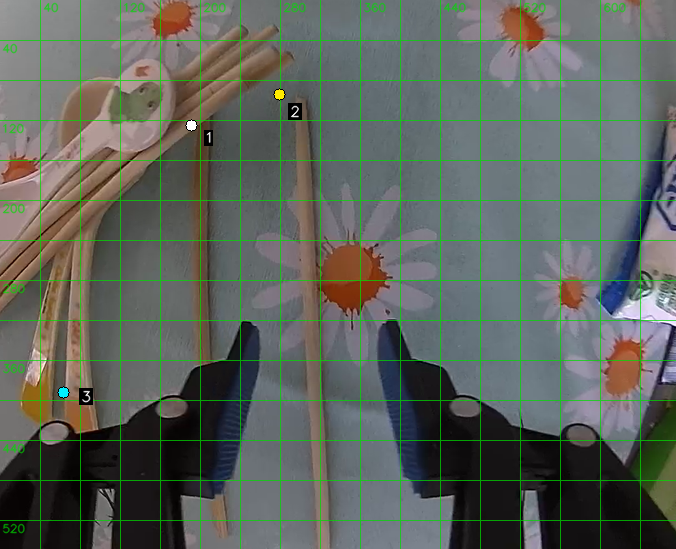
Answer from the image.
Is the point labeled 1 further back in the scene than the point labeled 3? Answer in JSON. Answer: {"value": false}
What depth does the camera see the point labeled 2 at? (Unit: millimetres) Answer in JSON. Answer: {"value_mm": 139}
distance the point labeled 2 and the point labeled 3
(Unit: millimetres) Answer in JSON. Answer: {"value_mm": 157}
